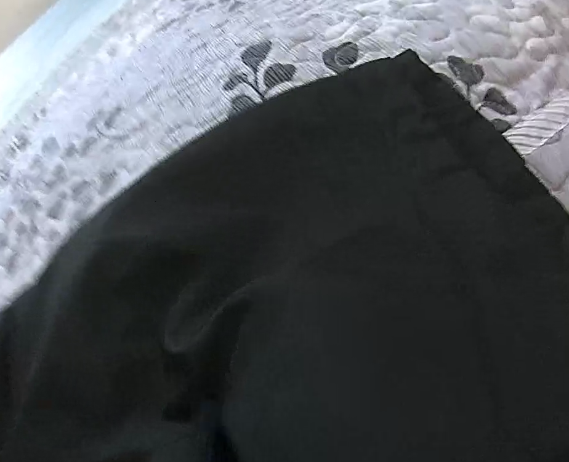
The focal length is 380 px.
Is point (329, 55) farther from the camera than point (29, 29)?
no

Check which of point (79, 213) and point (132, 41) is farther from the camera.
point (132, 41)

Can you tell me whether point (79, 72) or point (34, 189) is closer to the camera?
point (34, 189)

Point (329, 55) to point (110, 179), how far, in inches?
6.6in

depth from camera for point (110, 179)
I need it in inches.
9.8in

From point (79, 213), how far is point (79, 72), in inches?
11.3in

